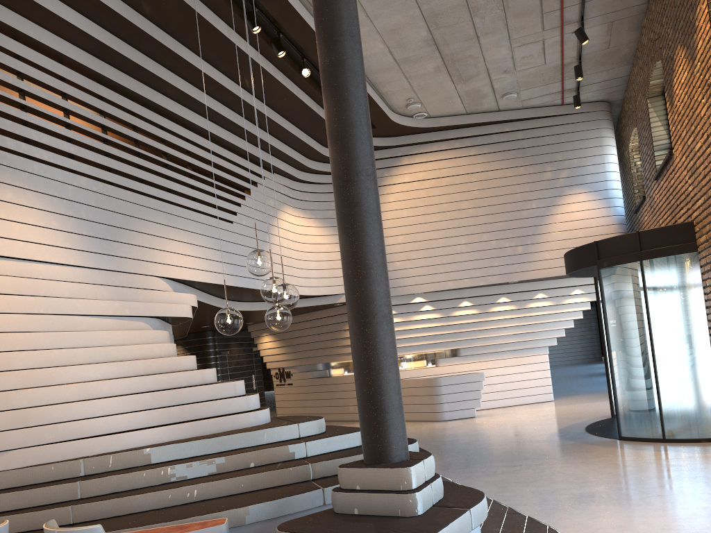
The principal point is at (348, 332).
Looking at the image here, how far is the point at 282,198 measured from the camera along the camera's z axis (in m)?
11.9

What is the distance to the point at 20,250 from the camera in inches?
234

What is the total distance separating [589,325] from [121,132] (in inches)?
969

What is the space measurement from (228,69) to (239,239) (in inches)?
104

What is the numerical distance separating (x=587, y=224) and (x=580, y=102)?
2.36 m

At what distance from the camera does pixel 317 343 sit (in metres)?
15.1

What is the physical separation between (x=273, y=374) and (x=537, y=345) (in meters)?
6.95

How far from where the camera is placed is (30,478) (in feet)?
18.3

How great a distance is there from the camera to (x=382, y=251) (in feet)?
16.3

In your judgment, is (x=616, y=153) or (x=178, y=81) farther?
(x=616, y=153)

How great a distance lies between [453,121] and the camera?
1231 cm

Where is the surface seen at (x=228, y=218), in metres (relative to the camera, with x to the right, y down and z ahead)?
(-1.93, -1.83, 9.86)

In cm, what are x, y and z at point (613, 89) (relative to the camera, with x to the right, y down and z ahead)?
(515, -474, 1190)

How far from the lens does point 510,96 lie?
11.5 meters

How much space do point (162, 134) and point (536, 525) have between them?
689 cm

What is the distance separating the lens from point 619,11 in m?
8.96

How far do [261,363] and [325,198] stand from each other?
5.94m

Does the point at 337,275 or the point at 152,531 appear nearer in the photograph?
the point at 152,531

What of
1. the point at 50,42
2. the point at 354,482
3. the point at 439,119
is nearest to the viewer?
the point at 354,482

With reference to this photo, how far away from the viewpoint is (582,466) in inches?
279

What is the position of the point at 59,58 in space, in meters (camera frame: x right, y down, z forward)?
(-3.22, -3.05, 6.81)

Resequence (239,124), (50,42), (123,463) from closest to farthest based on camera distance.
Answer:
(123,463)
(50,42)
(239,124)

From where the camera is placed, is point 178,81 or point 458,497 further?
point 178,81
